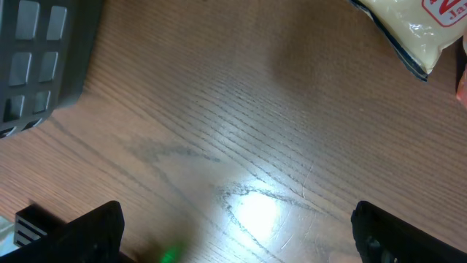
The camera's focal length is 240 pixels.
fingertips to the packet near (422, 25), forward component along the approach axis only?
Approx. 74 millimetres

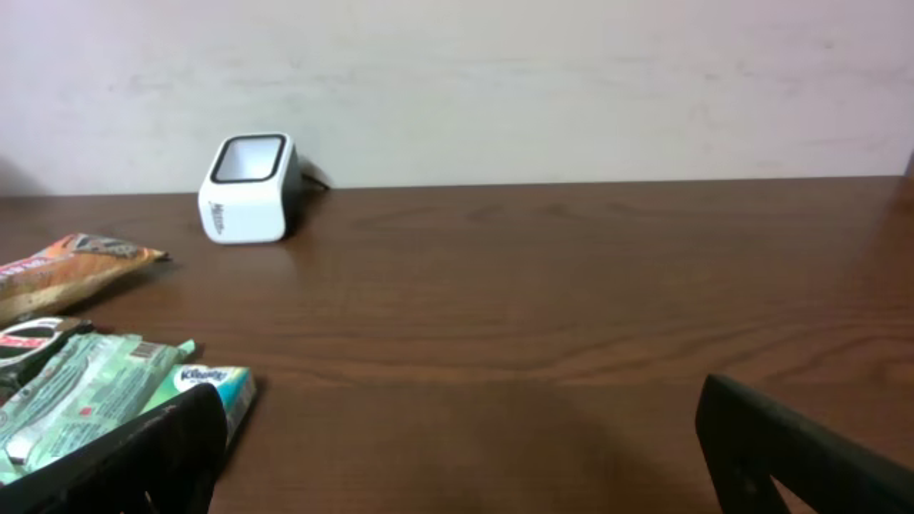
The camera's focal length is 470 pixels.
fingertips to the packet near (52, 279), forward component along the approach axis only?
Approx. 257 millimetres

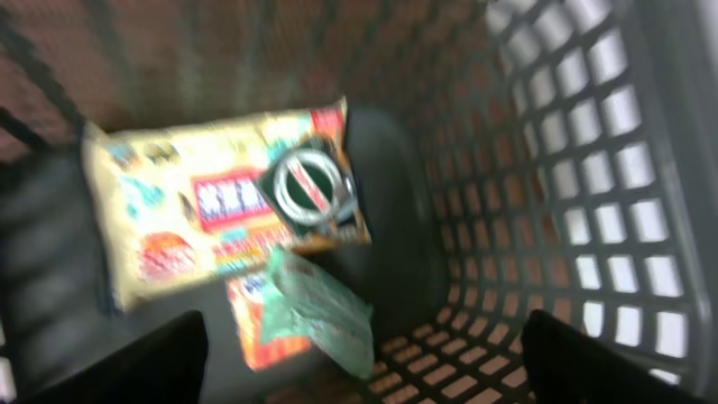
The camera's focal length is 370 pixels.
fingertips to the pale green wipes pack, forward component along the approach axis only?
Approx. 156 millimetres

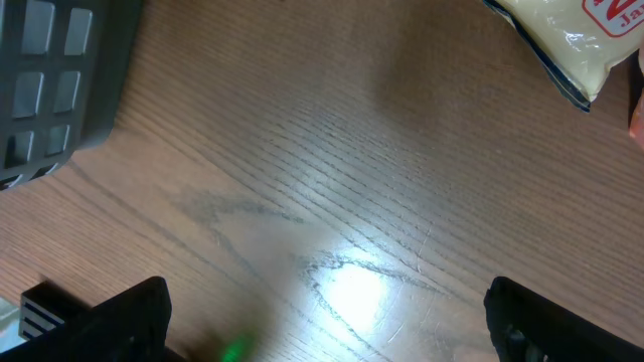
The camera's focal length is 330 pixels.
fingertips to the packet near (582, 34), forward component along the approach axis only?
Approx. 74 millimetres

